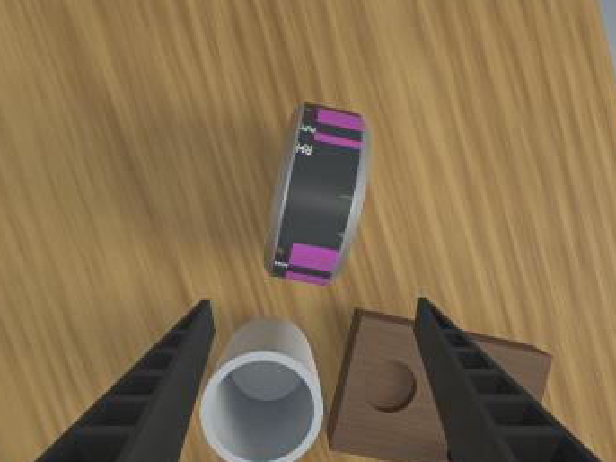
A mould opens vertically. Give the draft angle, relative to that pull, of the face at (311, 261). 47 degrees
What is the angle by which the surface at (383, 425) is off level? 0 degrees
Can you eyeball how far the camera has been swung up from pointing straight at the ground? 5 degrees
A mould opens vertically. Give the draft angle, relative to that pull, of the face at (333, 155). 70 degrees
